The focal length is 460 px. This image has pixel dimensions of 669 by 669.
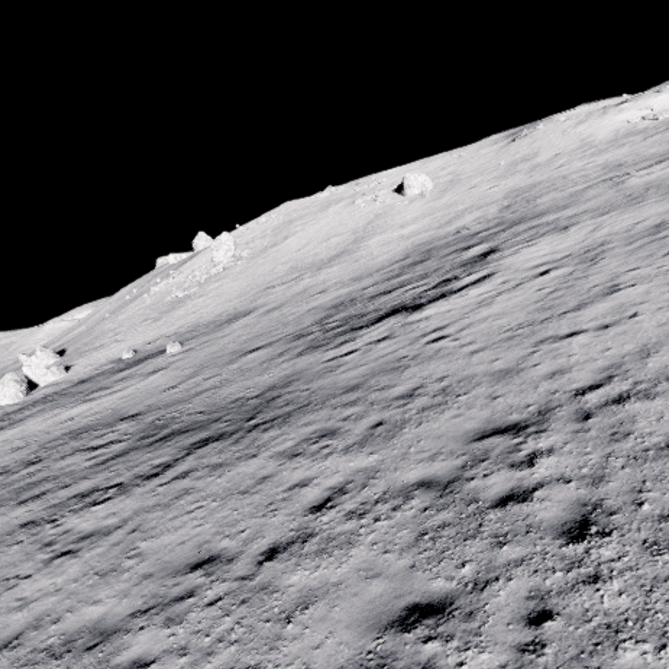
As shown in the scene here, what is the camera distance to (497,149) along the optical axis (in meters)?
58.2

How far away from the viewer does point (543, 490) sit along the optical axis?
21.5 ft

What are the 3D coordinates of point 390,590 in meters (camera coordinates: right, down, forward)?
(0.71, 3.29, 5.68)

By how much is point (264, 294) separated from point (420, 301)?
2233 cm

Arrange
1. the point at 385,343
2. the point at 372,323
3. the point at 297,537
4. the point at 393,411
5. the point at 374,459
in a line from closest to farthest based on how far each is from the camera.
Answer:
the point at 297,537, the point at 374,459, the point at 393,411, the point at 385,343, the point at 372,323

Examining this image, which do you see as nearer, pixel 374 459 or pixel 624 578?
pixel 624 578

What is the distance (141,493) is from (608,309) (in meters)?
12.7

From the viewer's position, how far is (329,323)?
2224 centimetres

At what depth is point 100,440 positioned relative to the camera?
680 inches

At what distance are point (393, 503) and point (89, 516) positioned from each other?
8.20m

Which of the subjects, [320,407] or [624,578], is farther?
[320,407]

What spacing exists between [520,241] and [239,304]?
23720mm

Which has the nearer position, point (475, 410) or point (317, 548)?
point (317, 548)

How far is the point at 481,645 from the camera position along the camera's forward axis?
15.0ft

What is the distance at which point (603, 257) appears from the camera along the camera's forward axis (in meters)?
16.6

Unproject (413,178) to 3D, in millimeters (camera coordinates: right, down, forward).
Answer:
(8373, -16466, 52163)

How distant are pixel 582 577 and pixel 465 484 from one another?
94.2 inches

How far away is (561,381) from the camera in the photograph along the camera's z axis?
30.8 ft

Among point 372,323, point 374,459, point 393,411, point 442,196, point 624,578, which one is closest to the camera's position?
point 624,578

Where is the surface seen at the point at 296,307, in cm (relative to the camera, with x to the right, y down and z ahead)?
(-254, -160, 3014)

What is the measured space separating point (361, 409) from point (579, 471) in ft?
18.4

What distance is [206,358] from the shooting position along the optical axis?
25.5 m

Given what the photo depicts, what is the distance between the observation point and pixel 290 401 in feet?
45.3
